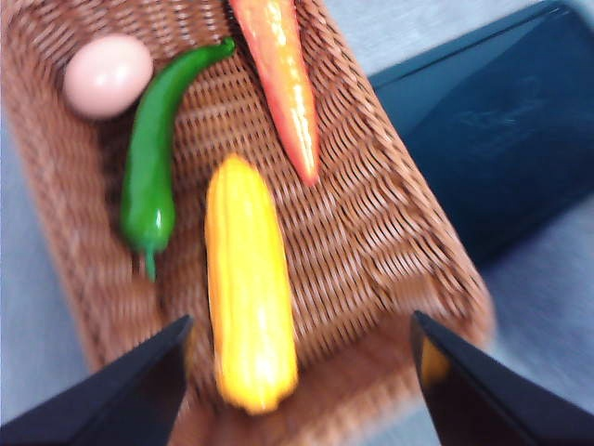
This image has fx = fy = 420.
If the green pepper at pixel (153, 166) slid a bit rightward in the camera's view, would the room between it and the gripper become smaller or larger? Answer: smaller
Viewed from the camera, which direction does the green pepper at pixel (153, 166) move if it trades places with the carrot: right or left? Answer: right
